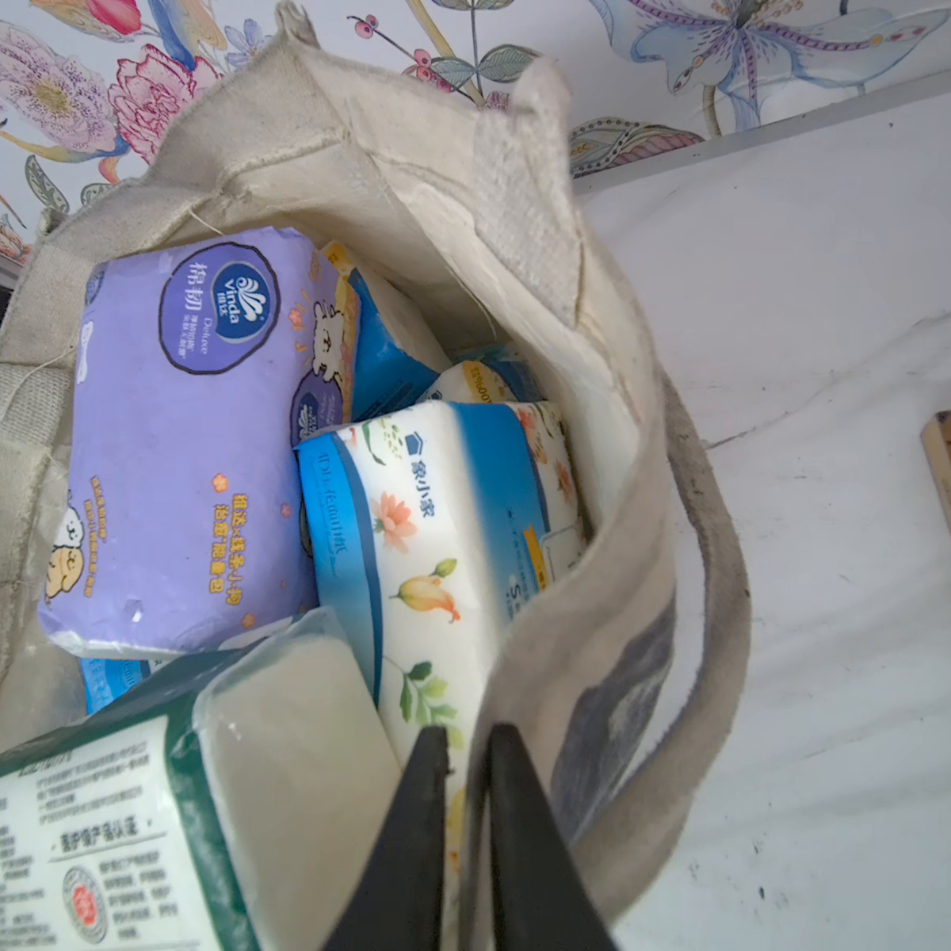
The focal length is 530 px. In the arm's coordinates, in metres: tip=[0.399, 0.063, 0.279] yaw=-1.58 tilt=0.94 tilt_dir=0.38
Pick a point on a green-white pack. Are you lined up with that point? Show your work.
Green-white pack: pixel (90, 832)
Where the gripper would land if lowered vertically: (668, 709)
Error right in the image: about -0.091 m
Error up in the image: about -0.019 m
Image right, in the arm's axes = (cos(yaw), sin(yaw)) = (cos(-1.58), sin(-1.58)) = (-0.009, -1.000)
Image up, in the arm's axes = (-sin(yaw), cos(yaw)) = (1.000, -0.009)
Move = error right * image right + error up * image up = -0.091 * (-0.009, -1.000) + (-0.019) * (1.000, -0.009) = (-0.018, 0.091) m
Goal = tip + move = (0.399, 0.063) + (-0.018, 0.091) = (0.381, 0.154) m
Distance to move = sqrt((-0.018)^2 + 0.091^2) = 0.093 m
Lined up (within 0.02 m)? 0.093 >= 0.02, so no
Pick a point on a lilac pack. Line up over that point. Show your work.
Lilac pack: pixel (189, 461)
Where the gripper would land if lowered vertically: (668, 709)
Error right in the image: about -0.100 m
Error up in the image: about 0.071 m
Image right, in the arm's axes = (cos(yaw), sin(yaw)) = (cos(-1.58), sin(-1.58)) = (-0.009, -1.000)
Image up, in the arm's axes = (-sin(yaw), cos(yaw)) = (1.000, -0.009)
Move = error right * image right + error up * image up = -0.100 * (-0.009, -1.000) + 0.071 * (1.000, -0.009) = (0.072, 0.099) m
Goal = tip + move = (0.399, 0.063) + (0.072, 0.099) = (0.471, 0.162) m
Distance to move = sqrt(0.072^2 + 0.099^2) = 0.122 m
Lined up already (within 0.02 m)? 0.122 >= 0.02, so no
